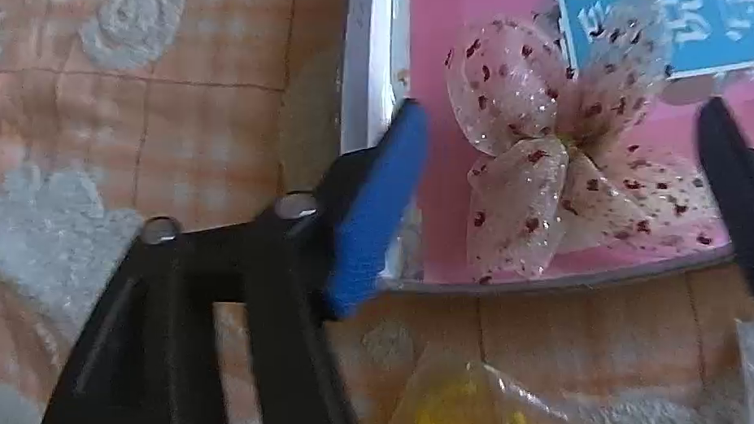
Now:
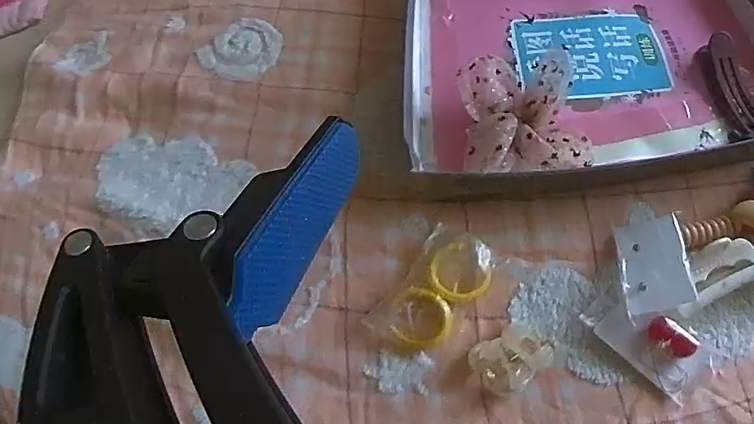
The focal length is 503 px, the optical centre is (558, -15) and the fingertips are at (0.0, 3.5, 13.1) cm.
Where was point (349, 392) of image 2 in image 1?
out of view
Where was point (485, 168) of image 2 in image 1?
[508, 262]
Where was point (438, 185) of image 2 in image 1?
[424, 293]
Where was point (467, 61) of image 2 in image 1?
[468, 31]
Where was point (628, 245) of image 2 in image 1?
out of view
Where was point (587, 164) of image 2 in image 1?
[701, 237]
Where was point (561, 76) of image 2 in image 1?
[647, 49]
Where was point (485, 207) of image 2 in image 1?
[513, 307]
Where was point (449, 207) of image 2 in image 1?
[449, 310]
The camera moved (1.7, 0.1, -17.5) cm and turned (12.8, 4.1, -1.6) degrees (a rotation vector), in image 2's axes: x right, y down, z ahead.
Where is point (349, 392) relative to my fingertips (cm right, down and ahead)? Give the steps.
In image 1: out of view, so can't triangulate
Estimated depth: about 19.0 cm
Right of the camera: about -11.5 cm
Down from the camera: about 22.5 cm
From the fingertips = (right, down, depth) - fingertips = (-11.5, 22.5, 19.0) - (0.0, 3.5, 13.1) = (-11.5, 19.0, 5.9) cm
Between the fingers? no
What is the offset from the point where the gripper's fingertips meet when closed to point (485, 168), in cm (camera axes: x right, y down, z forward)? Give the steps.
In image 1: (508, 262)
Lens distortion: large, but it mostly cancels out here
Without the rotation = (508, 262) rotated by (-12.8, -4.1, 1.6) degrees = (448, 434)
Parallax in y = 434 - 168 = 266 px
Pixels from centre = 434 - (-15) = 449 px
Depth = (focal length * move down - pixels from centre * move ahead) / parallax = (503 * 0.1 - 449 * (-17.5)) / 266 = (50.3 - (-7857.5)) / 266 = 7907.8 / 266 = 29.7 cm
Right of the camera: about -4.5 cm
Down from the camera: about 11.5 cm
From the fingertips = (right, down, depth) - fingertips = (-4.5, 11.5, 29.7) - (0.0, 3.5, 13.1) = (-4.5, 8.0, 16.6) cm
Between the fingers? no
